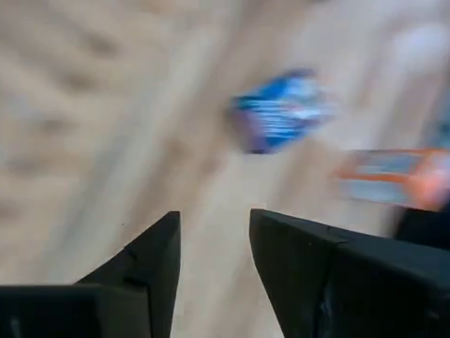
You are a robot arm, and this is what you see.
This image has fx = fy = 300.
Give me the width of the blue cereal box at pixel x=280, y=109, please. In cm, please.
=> 7.7cm
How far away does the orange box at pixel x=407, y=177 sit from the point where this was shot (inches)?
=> 14.4in
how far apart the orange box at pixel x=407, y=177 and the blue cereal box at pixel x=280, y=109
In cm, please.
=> 17.5cm
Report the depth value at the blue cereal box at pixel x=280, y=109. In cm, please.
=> 36.8cm
